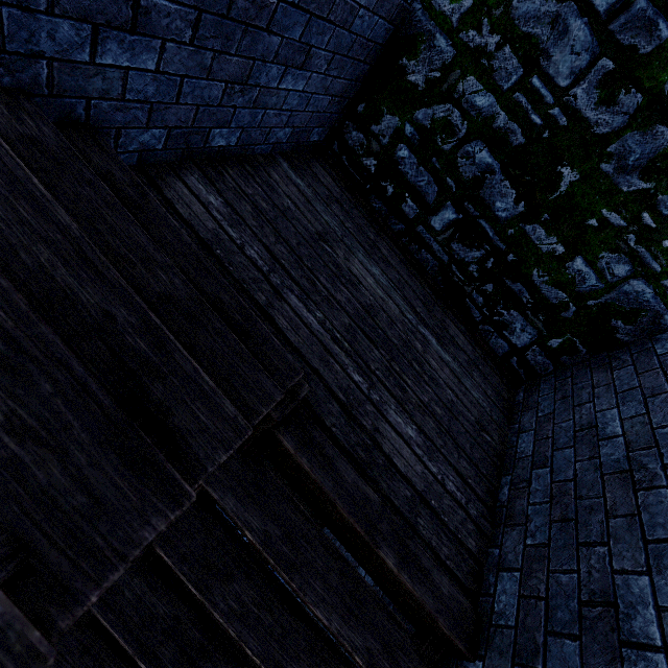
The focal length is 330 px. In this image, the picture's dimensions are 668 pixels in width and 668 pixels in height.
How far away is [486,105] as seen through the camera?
10.6 feet

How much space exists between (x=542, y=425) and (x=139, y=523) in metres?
3.74

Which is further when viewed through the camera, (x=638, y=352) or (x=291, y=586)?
(x=638, y=352)

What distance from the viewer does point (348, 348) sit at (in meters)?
2.83

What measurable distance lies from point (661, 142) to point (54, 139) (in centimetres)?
427

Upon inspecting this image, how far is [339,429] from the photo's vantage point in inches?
93.7

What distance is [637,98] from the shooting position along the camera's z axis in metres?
2.74

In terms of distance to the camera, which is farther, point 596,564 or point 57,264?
point 596,564

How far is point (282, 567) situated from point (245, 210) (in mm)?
2648

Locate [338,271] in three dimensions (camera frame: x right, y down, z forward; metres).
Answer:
(0.05, -0.61, 3.26)

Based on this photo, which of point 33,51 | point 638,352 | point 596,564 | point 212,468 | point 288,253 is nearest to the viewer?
point 212,468

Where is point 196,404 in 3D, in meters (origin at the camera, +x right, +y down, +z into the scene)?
(-0.49, 0.25, 1.18)

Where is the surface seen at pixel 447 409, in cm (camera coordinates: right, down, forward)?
(110, 73, 323)

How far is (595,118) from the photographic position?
291 centimetres

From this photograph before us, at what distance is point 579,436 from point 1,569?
3684 millimetres

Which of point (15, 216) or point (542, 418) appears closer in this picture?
point (15, 216)

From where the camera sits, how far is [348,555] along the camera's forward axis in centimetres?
392

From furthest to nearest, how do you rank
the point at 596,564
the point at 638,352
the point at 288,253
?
the point at 638,352
the point at 288,253
the point at 596,564

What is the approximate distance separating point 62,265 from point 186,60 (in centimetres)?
172

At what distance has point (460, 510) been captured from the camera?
106 inches

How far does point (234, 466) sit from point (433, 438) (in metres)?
1.73

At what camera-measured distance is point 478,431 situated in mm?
3359

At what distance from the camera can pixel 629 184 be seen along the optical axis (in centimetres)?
299
